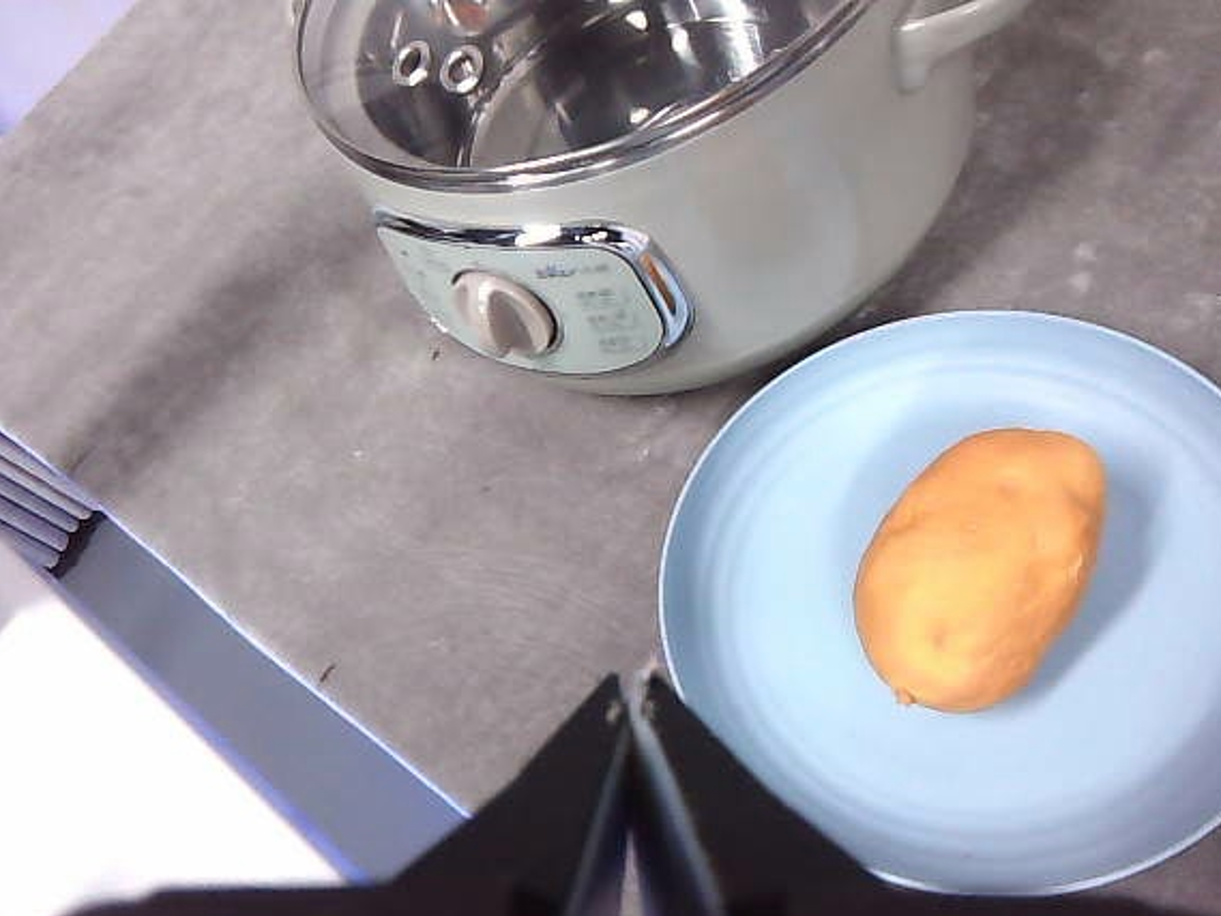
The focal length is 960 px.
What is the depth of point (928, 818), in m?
0.299
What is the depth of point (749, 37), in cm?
42.6
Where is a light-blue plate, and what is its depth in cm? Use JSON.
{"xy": [1161, 706], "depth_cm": 29.2}
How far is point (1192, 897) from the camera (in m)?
0.270
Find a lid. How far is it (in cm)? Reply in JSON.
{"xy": [447, 95], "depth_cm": 40.4}
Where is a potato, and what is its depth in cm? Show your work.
Location: (975, 567)
Opposite edges: (895, 692), (1065, 436)
Span in pixels = sqrt((1065 - 895)^2 + (692 - 436)^2) = 307 px
Actual span: about 9.2 cm
Depth = focal length * actual span / span in pixels = 960 * 9.2 / 307 = 28.8 cm
